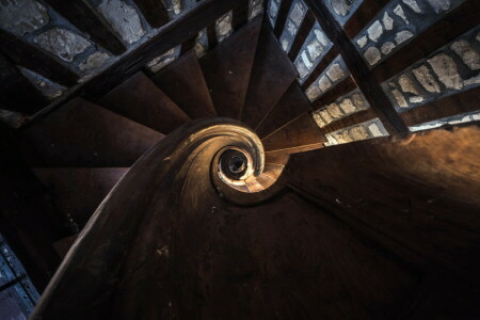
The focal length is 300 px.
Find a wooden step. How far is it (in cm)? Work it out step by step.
Location: (89, 138)
Opposite edges: (25, 136), (160, 139)
Apparent span = √((160 − 25)² + (139 − 136)²) = 135 px
Real span ≈ 75.0 cm
Depth = focal length × real span ÷ apparent span = 300 × 75.0 ÷ 135 = 166.7 cm
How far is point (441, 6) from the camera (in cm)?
117.1
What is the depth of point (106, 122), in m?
1.704
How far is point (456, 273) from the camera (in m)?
0.692
